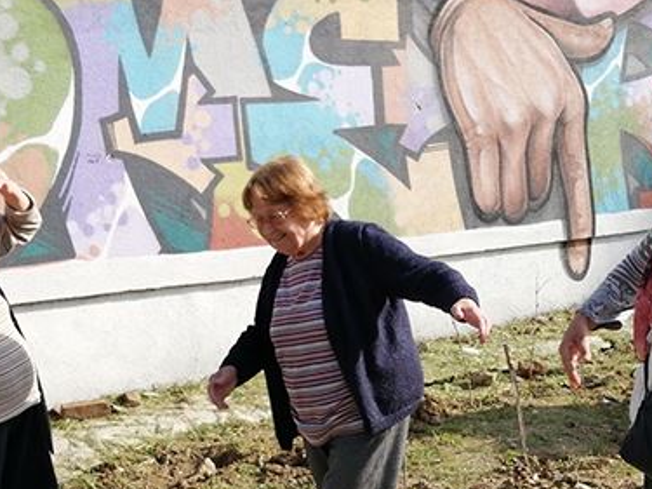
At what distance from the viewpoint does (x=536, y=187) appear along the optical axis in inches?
375

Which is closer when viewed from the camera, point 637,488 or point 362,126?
point 637,488

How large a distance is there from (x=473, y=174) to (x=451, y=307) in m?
5.87

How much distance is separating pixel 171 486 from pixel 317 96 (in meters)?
3.52

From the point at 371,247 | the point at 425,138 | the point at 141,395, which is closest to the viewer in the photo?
the point at 371,247

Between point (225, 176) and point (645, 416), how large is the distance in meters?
5.45

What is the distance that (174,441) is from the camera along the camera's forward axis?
655 cm

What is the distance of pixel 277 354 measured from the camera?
12.1ft

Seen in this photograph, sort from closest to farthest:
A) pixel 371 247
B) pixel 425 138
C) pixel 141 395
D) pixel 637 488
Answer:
pixel 371 247 < pixel 637 488 < pixel 141 395 < pixel 425 138

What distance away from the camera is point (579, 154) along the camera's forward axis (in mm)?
9822

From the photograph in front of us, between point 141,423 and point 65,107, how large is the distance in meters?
2.07

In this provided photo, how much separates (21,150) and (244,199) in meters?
3.81

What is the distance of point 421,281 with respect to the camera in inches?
137

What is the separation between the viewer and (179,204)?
25.3 feet

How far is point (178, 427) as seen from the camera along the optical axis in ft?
22.4

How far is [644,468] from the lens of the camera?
2739 millimetres

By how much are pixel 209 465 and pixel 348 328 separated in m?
2.70

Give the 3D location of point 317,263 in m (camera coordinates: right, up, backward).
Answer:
(-0.03, -0.06, -3.62)

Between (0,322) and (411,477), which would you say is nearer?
(0,322)

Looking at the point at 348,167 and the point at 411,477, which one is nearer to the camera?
the point at 411,477

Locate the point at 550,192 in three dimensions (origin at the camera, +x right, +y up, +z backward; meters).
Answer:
(1.97, 0.46, -9.61)

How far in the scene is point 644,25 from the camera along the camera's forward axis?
33.8 feet

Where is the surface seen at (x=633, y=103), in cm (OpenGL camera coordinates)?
(289, 133, -1020)
